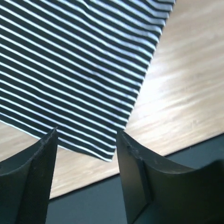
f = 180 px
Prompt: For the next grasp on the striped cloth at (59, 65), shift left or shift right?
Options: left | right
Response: left

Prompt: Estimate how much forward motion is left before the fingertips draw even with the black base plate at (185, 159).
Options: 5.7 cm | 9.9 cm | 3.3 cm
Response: 3.3 cm

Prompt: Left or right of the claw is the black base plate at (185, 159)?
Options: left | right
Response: right

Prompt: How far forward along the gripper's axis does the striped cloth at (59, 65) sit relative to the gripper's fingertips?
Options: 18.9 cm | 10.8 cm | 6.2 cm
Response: 10.8 cm

